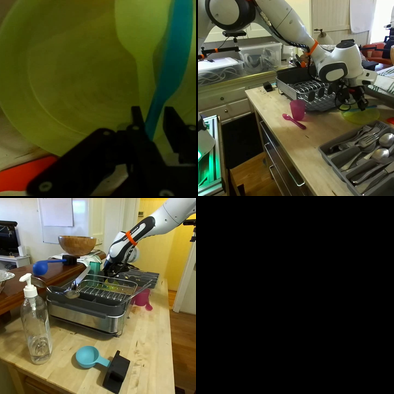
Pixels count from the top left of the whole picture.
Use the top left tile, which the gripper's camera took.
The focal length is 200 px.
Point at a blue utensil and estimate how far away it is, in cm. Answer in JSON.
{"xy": [176, 54], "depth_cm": 14.3}
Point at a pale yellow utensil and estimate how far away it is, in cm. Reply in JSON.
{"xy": [141, 30], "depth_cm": 13.3}
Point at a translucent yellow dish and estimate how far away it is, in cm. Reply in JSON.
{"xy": [70, 89], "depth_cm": 16.4}
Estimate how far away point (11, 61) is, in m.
0.136
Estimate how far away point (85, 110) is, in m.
0.181
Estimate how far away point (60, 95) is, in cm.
16.6
